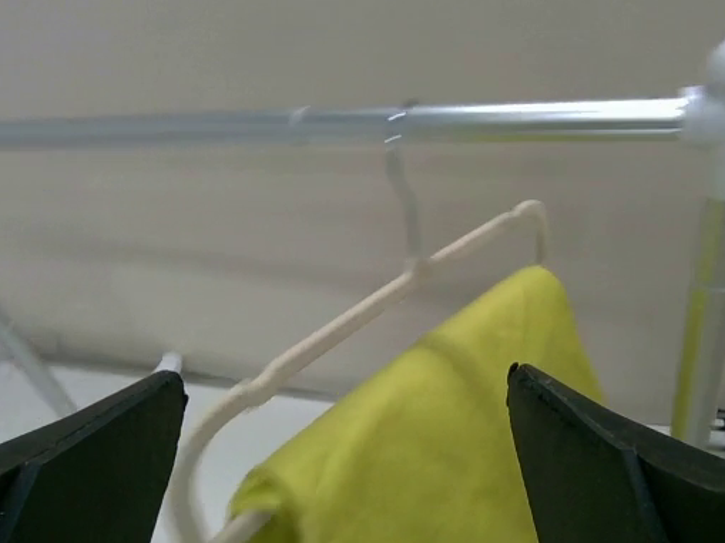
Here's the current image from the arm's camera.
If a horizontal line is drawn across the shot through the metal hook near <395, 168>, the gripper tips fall below it.
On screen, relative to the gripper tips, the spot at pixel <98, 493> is lower.
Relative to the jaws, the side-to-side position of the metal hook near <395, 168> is 4 cm right.
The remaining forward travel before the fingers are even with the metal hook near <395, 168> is 38 cm.
